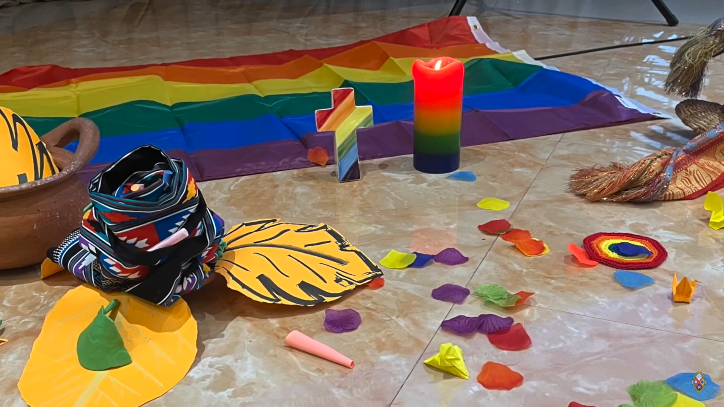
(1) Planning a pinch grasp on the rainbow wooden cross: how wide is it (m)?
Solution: About 0.09 metres.
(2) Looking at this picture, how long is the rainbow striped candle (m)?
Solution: 0.20 metres end to end.
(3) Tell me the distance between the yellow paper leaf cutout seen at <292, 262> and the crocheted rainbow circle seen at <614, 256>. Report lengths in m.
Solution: Straight line: 0.48 metres.
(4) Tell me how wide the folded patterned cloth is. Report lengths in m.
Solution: I'd estimate 0.20 metres.
